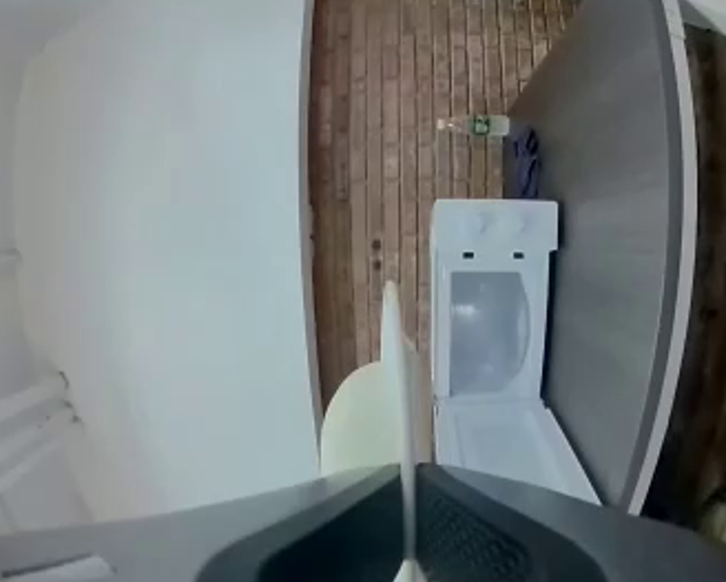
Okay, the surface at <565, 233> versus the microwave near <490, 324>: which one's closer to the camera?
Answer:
The surface at <565, 233>.
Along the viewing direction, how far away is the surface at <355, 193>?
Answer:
It's roughly 116.3 centimetres from the lens.
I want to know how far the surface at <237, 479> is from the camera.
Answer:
I'd estimate 132.4 centimetres.
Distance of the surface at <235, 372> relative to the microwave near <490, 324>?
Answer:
Just about 95.8 centimetres.
